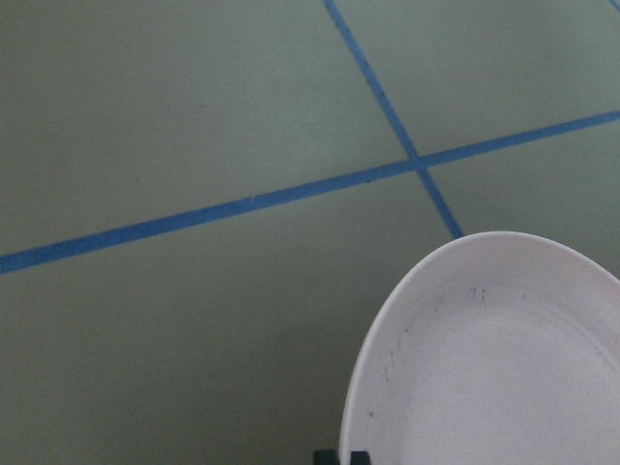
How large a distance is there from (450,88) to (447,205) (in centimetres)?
11.2

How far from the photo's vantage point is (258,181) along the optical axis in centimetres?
28.2

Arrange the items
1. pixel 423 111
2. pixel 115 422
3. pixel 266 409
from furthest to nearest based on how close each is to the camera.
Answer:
1. pixel 423 111
2. pixel 266 409
3. pixel 115 422

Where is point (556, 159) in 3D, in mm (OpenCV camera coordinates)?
(195, -60, 357)

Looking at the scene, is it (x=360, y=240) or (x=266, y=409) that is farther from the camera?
(x=360, y=240)

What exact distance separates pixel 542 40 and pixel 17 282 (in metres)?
0.46

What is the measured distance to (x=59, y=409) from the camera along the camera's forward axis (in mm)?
201

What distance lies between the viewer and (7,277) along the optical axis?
21.9 cm

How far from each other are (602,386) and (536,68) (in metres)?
0.28

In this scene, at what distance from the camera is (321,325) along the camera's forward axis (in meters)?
0.25

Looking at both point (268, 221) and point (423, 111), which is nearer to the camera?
point (268, 221)

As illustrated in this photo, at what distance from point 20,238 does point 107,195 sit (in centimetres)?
4.8

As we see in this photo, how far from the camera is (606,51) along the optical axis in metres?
0.44

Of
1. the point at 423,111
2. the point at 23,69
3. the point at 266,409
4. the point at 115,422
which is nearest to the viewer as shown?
the point at 115,422

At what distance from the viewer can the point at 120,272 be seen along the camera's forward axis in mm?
234

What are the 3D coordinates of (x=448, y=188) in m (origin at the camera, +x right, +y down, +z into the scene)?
(0.097, -0.033, 0.319)

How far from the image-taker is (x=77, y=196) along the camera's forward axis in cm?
24.7

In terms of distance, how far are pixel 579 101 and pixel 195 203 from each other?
35.0cm

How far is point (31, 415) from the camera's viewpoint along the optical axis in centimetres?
19.8

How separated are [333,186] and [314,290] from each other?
2.94 inches

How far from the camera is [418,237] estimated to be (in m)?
0.29

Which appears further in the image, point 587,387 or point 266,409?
point 587,387

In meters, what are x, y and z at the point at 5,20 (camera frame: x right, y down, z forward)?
(-0.195, -0.137, 0.286)
